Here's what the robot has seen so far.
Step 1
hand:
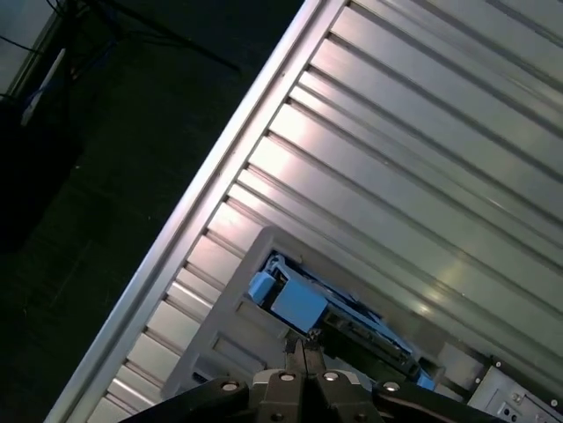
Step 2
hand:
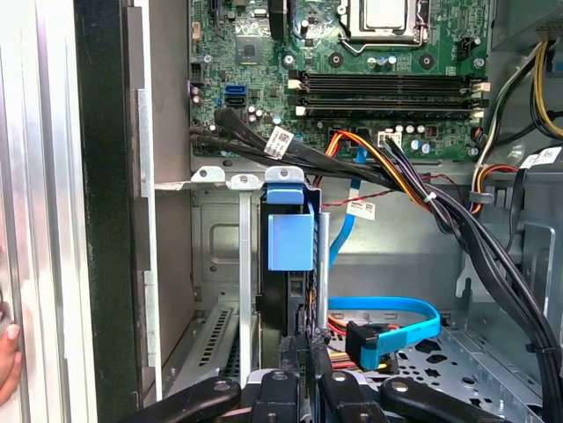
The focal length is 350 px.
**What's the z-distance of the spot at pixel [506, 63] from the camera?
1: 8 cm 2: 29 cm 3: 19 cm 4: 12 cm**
2

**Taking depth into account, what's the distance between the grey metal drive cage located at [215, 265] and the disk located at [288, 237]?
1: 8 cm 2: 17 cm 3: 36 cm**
2

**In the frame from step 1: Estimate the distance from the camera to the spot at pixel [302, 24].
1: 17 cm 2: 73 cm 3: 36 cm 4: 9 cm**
3

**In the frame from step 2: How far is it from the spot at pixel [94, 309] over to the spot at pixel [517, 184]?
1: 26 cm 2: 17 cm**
1

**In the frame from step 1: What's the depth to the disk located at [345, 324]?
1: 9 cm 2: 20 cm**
2

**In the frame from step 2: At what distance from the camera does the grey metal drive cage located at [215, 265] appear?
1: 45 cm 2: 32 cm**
2

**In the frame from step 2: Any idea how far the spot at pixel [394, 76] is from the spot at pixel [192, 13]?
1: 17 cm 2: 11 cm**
1

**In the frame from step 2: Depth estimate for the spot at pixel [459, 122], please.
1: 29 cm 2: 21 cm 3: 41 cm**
1

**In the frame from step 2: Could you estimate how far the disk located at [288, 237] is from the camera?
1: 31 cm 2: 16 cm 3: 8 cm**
2

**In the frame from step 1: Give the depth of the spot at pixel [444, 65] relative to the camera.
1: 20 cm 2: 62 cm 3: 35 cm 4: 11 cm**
3

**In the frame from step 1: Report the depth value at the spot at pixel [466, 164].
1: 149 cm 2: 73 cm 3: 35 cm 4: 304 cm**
3

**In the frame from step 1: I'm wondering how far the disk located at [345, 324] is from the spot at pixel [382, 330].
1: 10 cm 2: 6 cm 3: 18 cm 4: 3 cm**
2

